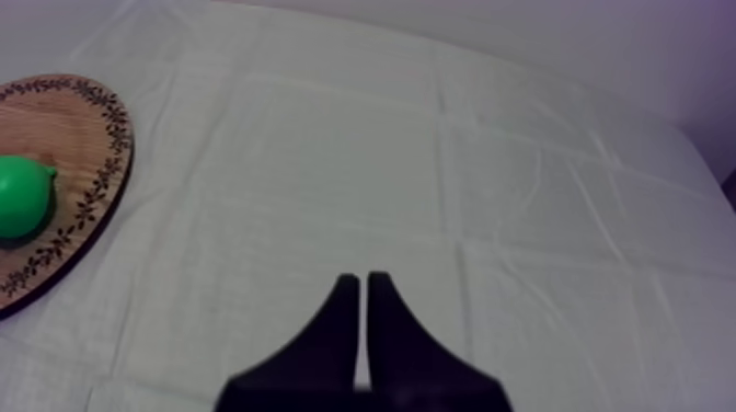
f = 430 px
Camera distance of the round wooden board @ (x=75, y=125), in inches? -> About 13.5 in
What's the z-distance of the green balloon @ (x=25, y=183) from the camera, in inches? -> About 9.5 in
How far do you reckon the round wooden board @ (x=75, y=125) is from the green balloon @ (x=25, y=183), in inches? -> About 5.0 in
